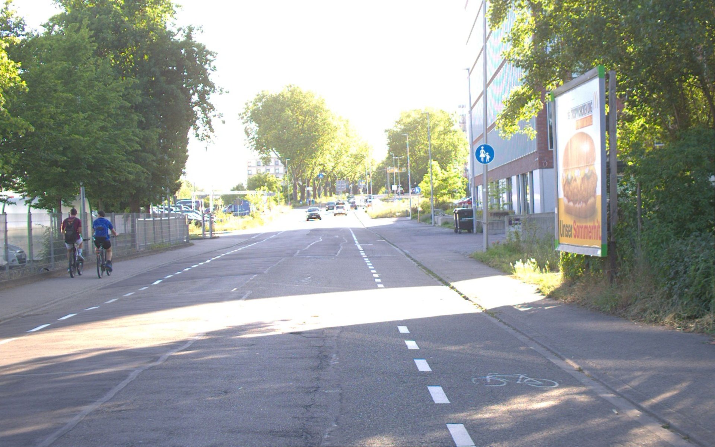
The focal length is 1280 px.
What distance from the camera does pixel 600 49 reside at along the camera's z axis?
20286mm

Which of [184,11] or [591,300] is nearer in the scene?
[591,300]

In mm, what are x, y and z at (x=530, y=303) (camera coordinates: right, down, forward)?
(3064, 1475, 22311)

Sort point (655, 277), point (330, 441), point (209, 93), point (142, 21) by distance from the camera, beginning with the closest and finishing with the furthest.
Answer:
1. point (330, 441)
2. point (655, 277)
3. point (142, 21)
4. point (209, 93)

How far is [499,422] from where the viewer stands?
9.39 m

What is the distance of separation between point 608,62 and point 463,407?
10.9 meters

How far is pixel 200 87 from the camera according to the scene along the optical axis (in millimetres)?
53300

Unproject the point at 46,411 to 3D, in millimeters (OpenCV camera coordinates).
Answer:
(-2417, 1492, 9991)

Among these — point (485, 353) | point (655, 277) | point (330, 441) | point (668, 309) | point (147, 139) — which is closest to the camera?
point (330, 441)

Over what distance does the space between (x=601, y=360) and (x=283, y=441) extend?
5787 mm

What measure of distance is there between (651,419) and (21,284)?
77.4ft

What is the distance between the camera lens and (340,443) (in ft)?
27.6

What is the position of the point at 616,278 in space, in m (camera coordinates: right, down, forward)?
(3.94, 0.90, 19.21)

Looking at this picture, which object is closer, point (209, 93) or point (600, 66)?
point (600, 66)

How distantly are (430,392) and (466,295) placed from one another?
49.4ft

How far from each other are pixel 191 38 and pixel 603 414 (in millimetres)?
47576

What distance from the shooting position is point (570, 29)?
20.3m

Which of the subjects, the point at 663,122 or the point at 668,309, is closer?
the point at 668,309

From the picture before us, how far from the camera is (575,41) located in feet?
66.6

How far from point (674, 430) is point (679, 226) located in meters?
9.01

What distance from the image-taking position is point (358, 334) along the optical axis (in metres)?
16.4

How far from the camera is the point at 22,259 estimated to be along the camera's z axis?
31.6 m

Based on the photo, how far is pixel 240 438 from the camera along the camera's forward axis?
337 inches
